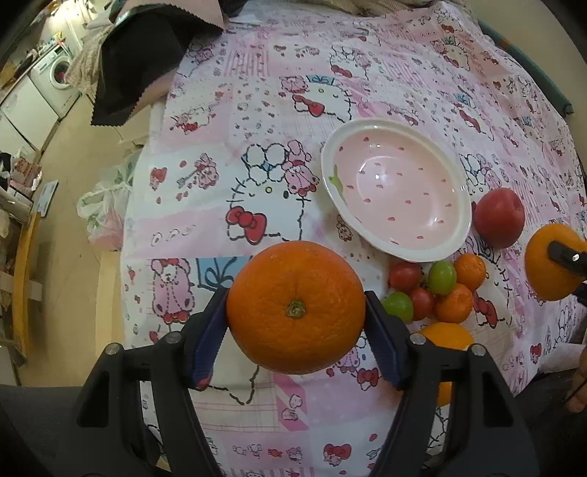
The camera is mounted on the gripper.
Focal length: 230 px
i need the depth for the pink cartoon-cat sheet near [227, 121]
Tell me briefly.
11 inches, roughly.
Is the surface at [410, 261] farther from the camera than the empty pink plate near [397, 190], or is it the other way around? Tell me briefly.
Looks like the empty pink plate near [397, 190].
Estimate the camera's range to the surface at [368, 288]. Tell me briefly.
8 inches, roughly.
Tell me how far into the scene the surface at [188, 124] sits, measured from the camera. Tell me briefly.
11 inches.
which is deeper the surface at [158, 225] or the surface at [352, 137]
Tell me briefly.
The surface at [352, 137] is further.
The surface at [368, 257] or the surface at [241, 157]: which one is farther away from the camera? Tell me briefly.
The surface at [241, 157].
